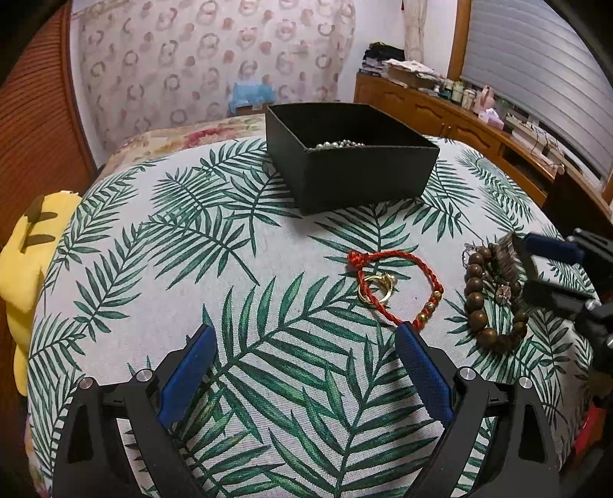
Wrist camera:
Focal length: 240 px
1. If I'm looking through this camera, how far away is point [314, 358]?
Point [314, 358] sits 11.4 centimeters from the camera.
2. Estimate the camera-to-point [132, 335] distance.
The depth of point [132, 335] is 11.0 centimeters.
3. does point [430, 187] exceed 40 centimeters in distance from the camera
No.
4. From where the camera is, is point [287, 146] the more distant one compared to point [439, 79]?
No.
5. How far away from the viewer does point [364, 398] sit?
The z-distance from the camera to point [364, 398] is 10.1 centimeters.
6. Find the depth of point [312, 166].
Measured from the camera, point [312, 166] is 14.4 centimeters away.
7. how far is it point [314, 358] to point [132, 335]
In the real scene, point [314, 358] and point [132, 335] are separated by 11.1 centimeters, point to point.
